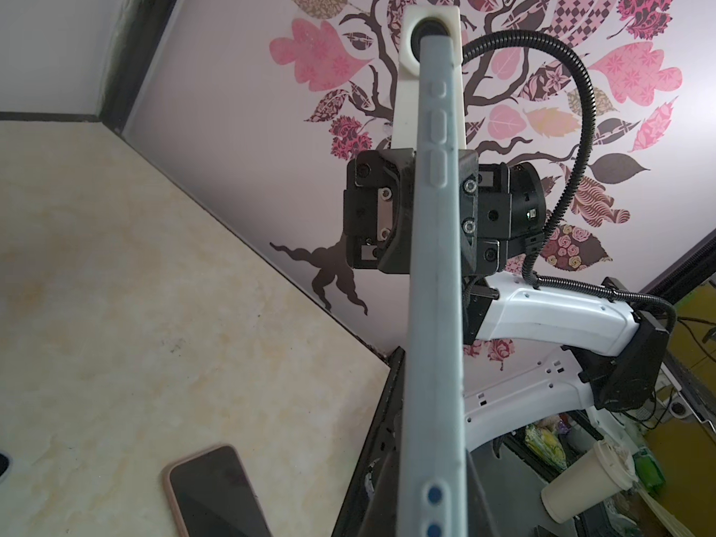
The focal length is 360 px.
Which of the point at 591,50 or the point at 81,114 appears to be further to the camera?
the point at 81,114

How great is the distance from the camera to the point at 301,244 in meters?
0.828

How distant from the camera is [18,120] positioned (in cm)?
69.0

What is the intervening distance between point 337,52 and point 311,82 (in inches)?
2.89

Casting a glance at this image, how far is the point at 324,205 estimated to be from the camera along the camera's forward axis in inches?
31.11

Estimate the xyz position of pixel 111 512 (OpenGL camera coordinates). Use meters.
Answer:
(-0.218, -0.208, -0.372)

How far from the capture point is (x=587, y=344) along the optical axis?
347mm

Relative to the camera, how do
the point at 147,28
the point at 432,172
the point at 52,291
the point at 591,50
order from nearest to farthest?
the point at 432,172
the point at 52,291
the point at 591,50
the point at 147,28

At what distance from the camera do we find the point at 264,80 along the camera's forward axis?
75.4 cm

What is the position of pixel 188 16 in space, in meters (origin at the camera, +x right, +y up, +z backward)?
(-0.316, 0.454, -0.762)

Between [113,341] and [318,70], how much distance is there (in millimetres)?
541

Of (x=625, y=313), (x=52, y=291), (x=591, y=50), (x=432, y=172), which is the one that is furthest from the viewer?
(x=591, y=50)

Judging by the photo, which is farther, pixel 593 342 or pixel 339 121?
pixel 339 121

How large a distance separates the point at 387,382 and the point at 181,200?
1.690 ft

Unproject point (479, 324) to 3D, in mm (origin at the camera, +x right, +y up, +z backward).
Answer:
(116, -49, -321)

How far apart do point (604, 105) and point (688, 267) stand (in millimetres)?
350

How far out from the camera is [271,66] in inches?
29.23

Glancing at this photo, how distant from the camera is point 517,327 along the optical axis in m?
0.331

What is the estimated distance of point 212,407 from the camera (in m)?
0.493

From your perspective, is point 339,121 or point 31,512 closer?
point 31,512

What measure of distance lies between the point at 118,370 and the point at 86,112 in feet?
1.869

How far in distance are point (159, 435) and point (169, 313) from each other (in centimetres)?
17.1

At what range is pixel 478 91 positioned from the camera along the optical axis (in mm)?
641
